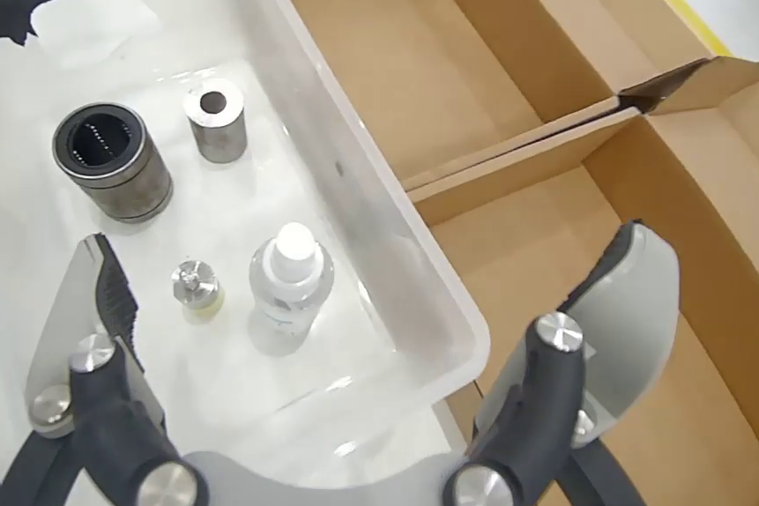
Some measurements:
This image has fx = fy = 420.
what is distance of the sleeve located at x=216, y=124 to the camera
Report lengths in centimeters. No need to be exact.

27 cm

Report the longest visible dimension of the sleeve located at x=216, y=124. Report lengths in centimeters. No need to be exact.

6 cm

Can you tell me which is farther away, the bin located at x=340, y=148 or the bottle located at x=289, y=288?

The bin

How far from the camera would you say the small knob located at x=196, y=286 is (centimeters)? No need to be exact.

23 cm

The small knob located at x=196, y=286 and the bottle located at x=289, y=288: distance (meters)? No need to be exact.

0.08 m

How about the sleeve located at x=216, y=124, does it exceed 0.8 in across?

Yep

